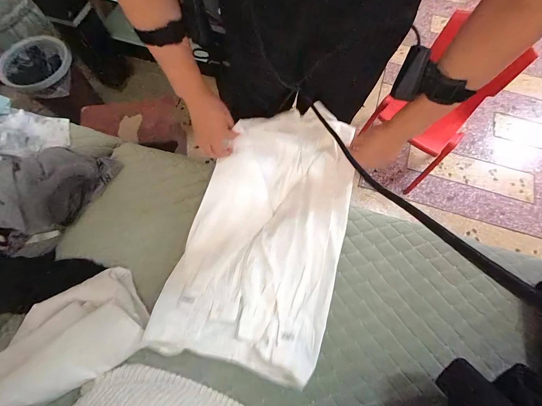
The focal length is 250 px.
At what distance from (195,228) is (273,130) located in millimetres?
291

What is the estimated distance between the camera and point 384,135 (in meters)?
0.44

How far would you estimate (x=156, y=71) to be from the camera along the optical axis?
4.287 ft

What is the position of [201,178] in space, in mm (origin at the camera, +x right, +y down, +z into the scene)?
(-180, -64, 662)

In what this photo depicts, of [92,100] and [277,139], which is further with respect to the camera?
[92,100]

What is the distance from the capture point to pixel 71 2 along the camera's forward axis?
958 millimetres

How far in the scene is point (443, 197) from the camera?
3.746 ft

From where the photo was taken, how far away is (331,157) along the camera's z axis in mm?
580

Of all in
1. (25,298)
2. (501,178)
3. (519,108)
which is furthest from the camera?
(519,108)

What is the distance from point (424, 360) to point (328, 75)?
0.64m

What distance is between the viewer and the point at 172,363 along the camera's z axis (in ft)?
1.74

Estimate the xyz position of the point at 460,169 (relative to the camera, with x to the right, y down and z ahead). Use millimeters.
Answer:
(905, -162, 1198)

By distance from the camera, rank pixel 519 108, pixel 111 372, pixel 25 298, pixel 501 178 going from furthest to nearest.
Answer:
pixel 519 108
pixel 501 178
pixel 25 298
pixel 111 372

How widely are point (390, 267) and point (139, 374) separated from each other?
1.876 ft

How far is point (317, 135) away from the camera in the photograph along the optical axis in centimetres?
61.8

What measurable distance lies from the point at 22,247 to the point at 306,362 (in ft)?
2.25

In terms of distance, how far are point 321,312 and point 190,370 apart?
0.29 m

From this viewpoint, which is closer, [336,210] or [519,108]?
[336,210]

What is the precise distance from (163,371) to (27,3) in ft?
4.86

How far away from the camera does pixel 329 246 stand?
553 millimetres

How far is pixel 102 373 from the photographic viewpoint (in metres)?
0.50

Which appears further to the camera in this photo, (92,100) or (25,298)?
(92,100)

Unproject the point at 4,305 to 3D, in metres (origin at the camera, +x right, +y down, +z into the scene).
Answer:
(-0.559, 0.215, 0.543)
